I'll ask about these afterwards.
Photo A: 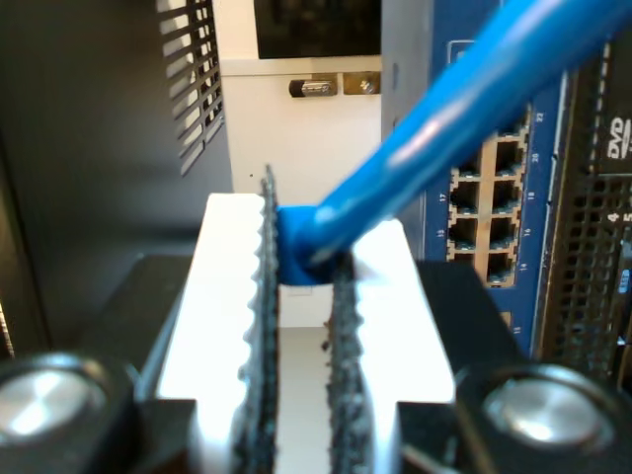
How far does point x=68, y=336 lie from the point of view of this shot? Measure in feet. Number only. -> 0.9
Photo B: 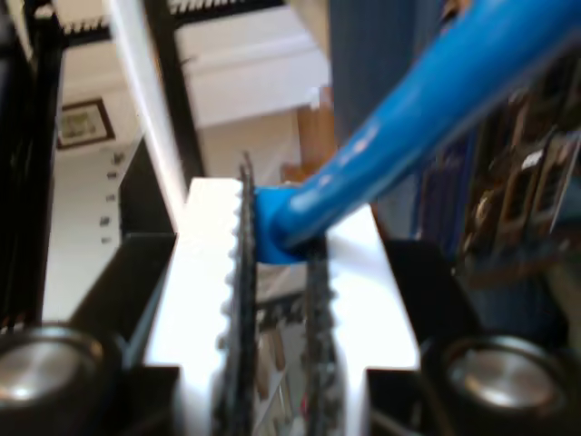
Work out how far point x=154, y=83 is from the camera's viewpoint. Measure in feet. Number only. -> 1.1
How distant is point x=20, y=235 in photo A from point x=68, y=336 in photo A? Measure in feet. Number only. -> 0.2
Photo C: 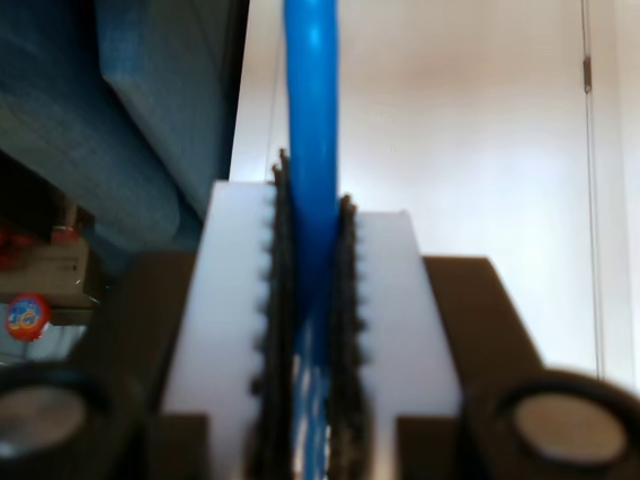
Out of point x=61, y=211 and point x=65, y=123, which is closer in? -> point x=65, y=123
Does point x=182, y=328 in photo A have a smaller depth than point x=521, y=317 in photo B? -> yes
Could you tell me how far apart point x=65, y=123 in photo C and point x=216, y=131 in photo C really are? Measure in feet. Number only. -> 2.2
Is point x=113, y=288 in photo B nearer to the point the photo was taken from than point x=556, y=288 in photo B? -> yes
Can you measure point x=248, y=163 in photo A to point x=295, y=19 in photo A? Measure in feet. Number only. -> 2.3
